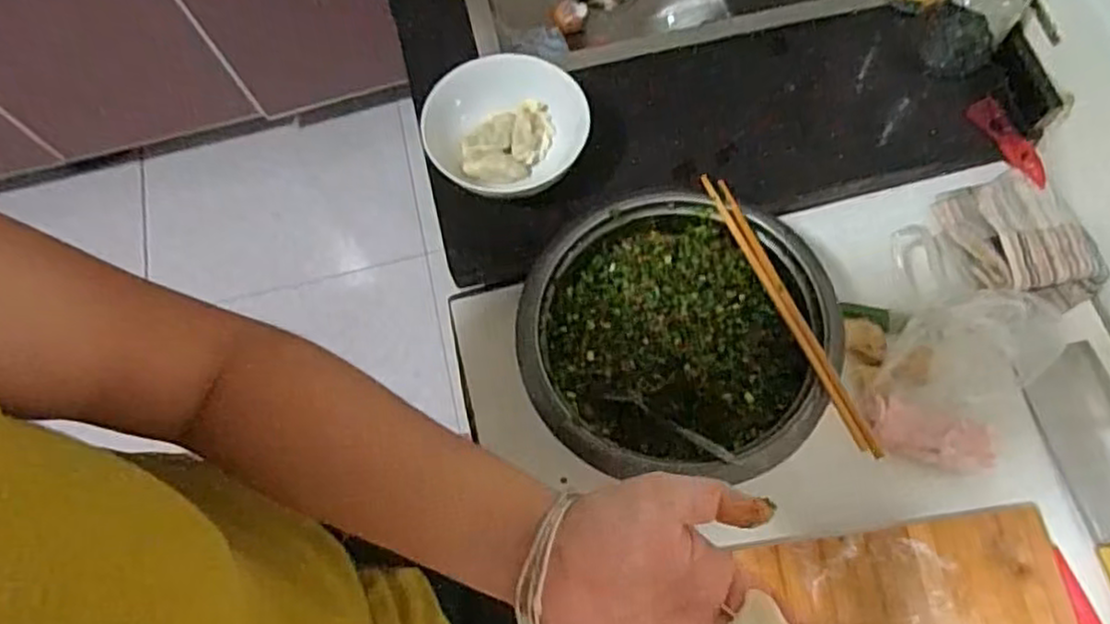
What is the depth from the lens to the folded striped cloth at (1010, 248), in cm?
68.1
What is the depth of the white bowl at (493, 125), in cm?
66.0
